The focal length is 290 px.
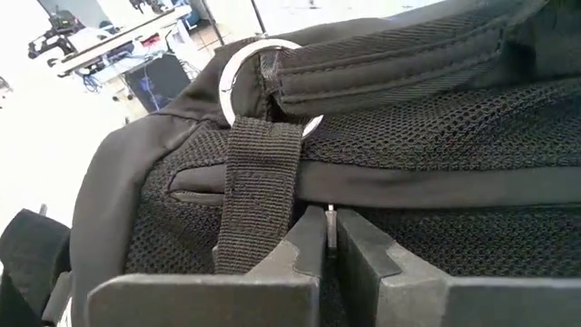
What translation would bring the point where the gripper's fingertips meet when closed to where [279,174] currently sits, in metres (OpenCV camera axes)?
(-0.016, -0.016, 0.014)

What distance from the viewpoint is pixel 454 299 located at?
3.5 cm

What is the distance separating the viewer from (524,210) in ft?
0.381

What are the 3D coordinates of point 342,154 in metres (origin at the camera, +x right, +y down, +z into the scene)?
(0.021, -0.005, 0.124)

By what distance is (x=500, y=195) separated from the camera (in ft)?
0.381

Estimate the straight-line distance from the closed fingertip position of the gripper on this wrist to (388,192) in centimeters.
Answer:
3.2

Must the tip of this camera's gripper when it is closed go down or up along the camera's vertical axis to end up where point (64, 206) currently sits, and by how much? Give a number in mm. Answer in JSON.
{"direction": "down", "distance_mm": 300}

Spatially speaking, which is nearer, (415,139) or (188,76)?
(415,139)

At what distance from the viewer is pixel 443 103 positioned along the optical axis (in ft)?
0.415

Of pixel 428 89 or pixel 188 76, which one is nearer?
pixel 428 89

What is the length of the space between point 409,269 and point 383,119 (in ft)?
0.266

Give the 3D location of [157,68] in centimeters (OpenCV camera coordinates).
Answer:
(-128.2, -92.5, 276.0)

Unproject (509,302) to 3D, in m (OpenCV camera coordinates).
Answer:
(0.026, 0.016, 0.035)

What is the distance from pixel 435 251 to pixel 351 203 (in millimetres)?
41

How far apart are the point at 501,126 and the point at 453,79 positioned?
0.027 metres

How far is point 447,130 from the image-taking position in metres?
0.121

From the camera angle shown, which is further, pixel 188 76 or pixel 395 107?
pixel 188 76

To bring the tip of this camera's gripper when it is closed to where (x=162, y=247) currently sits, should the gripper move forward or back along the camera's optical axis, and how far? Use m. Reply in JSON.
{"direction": "forward", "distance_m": 0.031}

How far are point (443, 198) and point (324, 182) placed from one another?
1.90 inches

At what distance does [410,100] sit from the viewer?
0.128m

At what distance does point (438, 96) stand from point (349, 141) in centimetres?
4.4

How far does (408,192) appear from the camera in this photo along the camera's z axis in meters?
0.120

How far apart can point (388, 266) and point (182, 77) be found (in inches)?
123.84

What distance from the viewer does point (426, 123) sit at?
0.123 metres

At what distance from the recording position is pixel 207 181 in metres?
0.136
